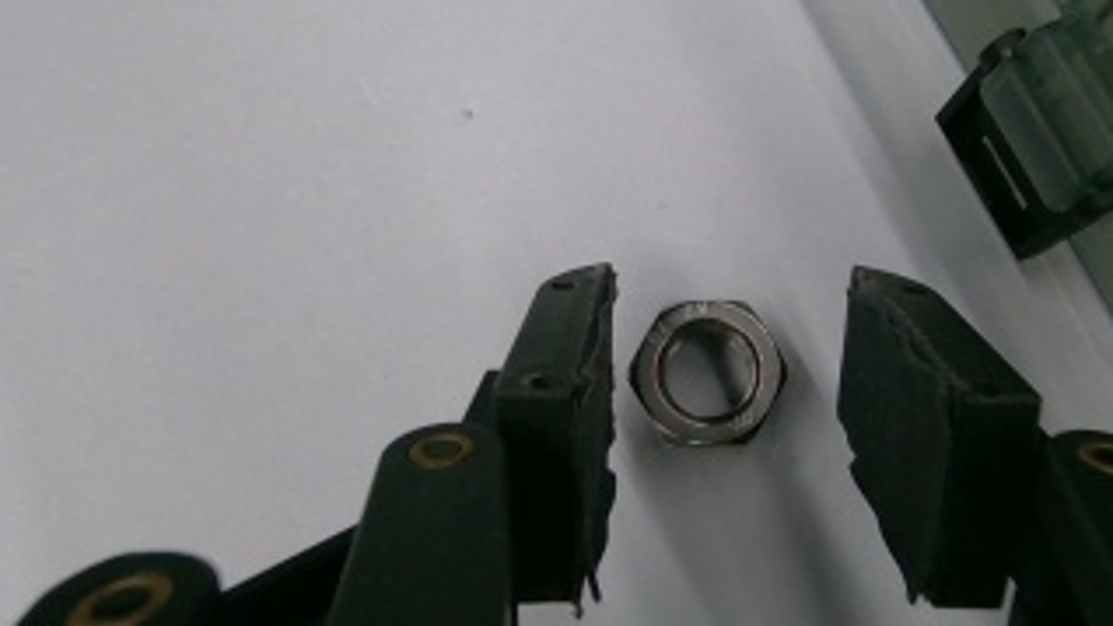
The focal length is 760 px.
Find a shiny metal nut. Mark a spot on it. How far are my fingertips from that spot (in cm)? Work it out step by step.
Where the fingertips would meet: pixel (713, 313), depth ≈ 11.2 cm
Shiny metal nut: pixel (712, 330), depth ≈ 12.0 cm
Forward = object depth − fingertip depth = 12.0 − 11.2 = 0.8 cm
Right of the fingertips ≈ 0.0 cm
Down from the fingertips ≈ 0.3 cm
Distance = √(forward² + right² + down²) = √(0.8² + 0.0² + 0.3²) = 0.9 cm
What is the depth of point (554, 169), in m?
0.129
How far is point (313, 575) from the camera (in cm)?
6.2
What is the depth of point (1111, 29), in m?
0.089
